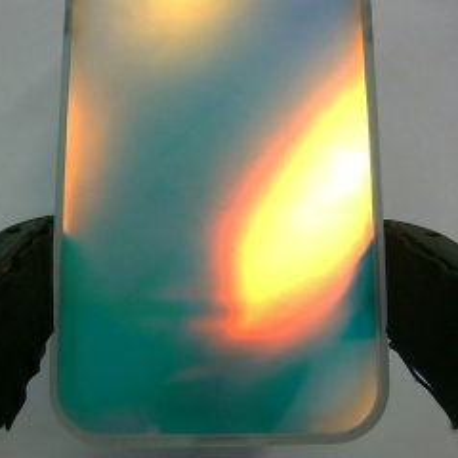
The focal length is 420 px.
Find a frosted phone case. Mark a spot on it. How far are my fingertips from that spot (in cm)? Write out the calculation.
Where the fingertips would meet: at (212, 257), depth ≈ 11.4 cm
Frosted phone case: at (220, 348), depth ≈ 7.9 cm
Ahead = object depth - fingertip depth = 7.9 - 11.4 = -3.5 cm
Right of the fingertips ≈ -0.1 cm
Down from the fingertips ≈ 1.5 cm
Straight-line distance = √(ahead² + right² + down²) = √((-3.5)² + (-0.1)² + 1.5²) = 3.8 cm
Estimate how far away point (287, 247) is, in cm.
8.2
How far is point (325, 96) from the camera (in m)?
0.085
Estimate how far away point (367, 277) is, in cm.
8.1
